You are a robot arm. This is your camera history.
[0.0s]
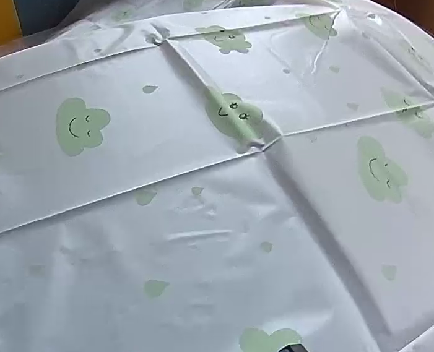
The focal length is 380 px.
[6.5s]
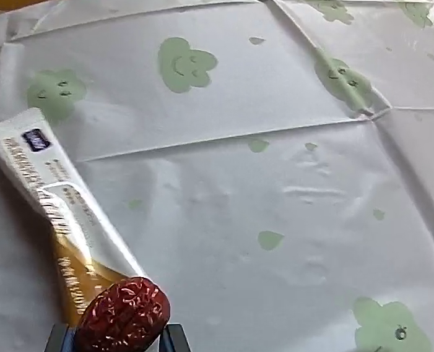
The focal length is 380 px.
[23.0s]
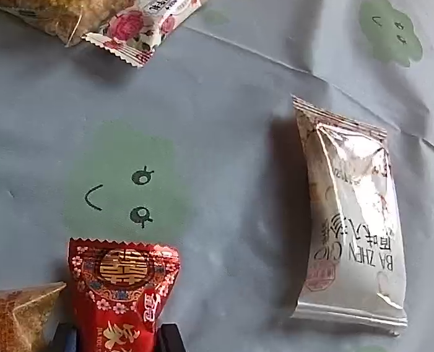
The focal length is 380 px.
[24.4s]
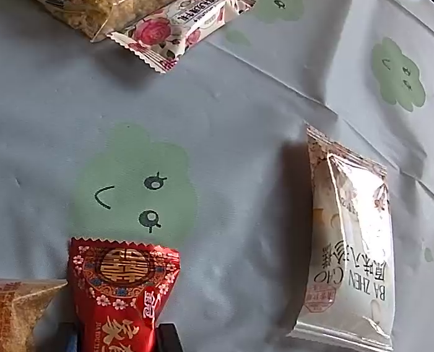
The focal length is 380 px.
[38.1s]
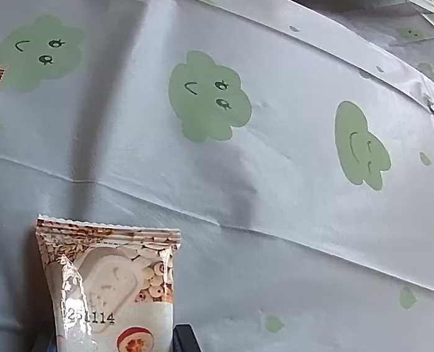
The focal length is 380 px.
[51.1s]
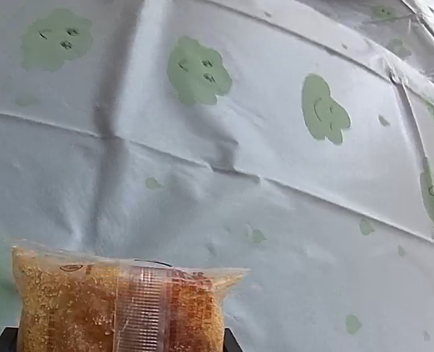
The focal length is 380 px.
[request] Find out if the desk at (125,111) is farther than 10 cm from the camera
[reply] Yes
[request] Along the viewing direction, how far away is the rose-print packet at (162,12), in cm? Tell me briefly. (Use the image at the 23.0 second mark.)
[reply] 16.1 cm or so.
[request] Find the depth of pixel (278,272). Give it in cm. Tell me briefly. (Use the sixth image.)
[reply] Somewhere near 18.8 cm.
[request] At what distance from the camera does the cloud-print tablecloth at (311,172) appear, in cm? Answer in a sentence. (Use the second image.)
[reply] The camera is 22.4 cm from the cloud-print tablecloth at (311,172).
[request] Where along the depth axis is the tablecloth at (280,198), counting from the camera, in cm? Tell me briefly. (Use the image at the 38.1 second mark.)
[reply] Roughly 17.4 cm.
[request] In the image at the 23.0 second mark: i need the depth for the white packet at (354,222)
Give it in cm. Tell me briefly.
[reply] 13.1 cm.
